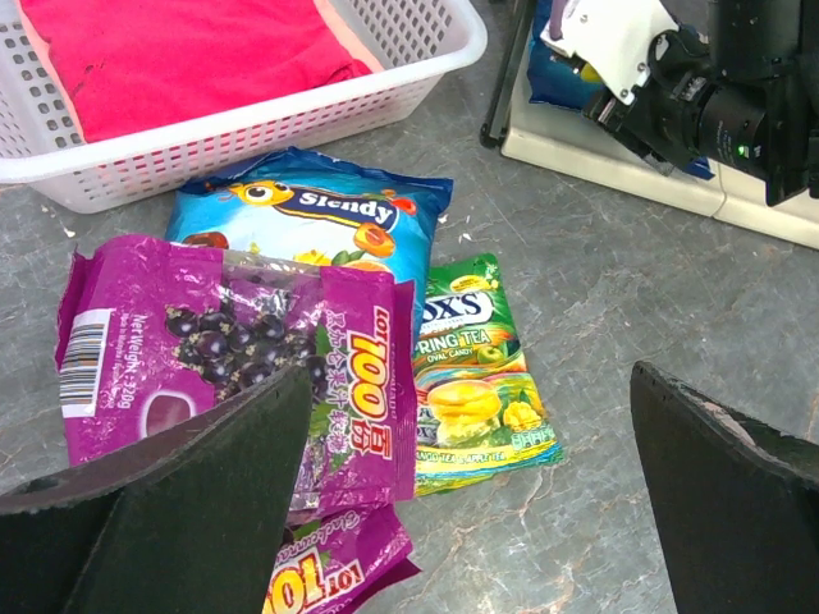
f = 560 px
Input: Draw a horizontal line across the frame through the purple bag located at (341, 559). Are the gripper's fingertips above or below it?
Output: above
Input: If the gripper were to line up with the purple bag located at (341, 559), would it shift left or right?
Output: left
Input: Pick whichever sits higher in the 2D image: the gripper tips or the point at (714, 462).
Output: the gripper tips
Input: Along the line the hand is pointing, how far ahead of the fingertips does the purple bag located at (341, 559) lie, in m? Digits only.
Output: 0.005
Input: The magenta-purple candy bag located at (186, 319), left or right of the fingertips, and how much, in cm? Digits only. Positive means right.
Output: -13.1
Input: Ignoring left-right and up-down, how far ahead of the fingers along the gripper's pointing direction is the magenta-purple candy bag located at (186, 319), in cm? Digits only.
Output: 7.8
